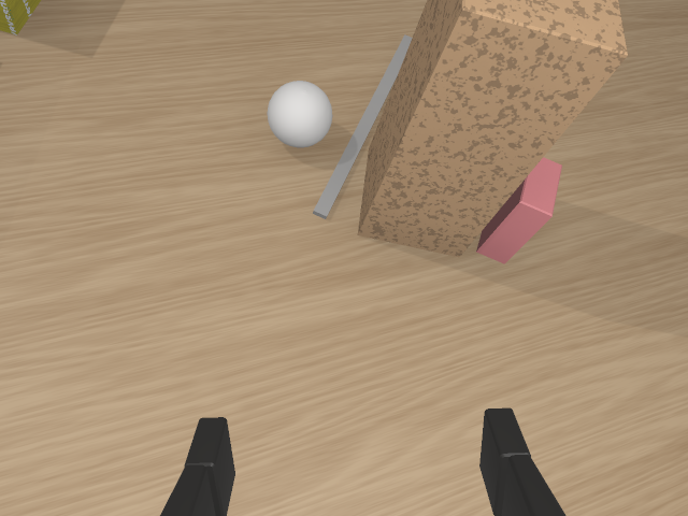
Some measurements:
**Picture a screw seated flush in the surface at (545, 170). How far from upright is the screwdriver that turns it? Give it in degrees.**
0

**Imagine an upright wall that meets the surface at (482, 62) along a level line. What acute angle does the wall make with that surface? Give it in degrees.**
0

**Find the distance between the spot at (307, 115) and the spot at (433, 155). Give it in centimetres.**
9.5

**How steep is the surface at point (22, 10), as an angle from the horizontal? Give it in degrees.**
90

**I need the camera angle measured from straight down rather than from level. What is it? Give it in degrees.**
30

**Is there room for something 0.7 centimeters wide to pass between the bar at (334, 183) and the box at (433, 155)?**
No

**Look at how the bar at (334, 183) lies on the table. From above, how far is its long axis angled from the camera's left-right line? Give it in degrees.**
68

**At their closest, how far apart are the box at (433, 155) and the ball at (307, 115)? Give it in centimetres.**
2.8

